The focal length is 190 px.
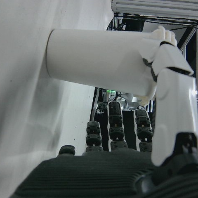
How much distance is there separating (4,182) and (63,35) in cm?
13.4

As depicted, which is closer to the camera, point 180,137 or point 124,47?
point 180,137

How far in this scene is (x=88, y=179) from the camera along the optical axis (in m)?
0.079

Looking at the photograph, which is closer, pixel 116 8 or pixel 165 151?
pixel 165 151

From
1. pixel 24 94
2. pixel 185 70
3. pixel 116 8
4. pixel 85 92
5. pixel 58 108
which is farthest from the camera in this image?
pixel 116 8

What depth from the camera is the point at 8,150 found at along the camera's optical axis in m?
0.141

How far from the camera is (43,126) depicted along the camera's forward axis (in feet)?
0.671

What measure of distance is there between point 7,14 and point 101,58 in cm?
7.8

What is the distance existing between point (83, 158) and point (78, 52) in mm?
106

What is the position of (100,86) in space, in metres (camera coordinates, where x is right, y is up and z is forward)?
(0.001, 0.012, 0.189)

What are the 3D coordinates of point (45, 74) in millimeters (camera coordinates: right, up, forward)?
(-52, 25, 188)

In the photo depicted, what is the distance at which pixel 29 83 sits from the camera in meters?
0.158

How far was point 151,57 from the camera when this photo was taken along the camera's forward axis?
0.123 metres

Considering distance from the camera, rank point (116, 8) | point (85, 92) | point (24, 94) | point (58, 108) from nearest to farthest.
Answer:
point (24, 94) < point (58, 108) < point (85, 92) < point (116, 8)

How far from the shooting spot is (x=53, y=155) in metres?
0.255

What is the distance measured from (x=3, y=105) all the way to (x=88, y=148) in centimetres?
9.3

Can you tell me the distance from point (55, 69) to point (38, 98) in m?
0.033

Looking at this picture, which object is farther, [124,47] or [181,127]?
[124,47]

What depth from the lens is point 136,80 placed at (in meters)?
0.155

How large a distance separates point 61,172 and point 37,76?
11.0 cm

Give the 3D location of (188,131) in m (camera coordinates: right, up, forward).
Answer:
(0.037, -0.013, 0.077)

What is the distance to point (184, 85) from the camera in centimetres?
9.0

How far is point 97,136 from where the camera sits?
0.206 metres
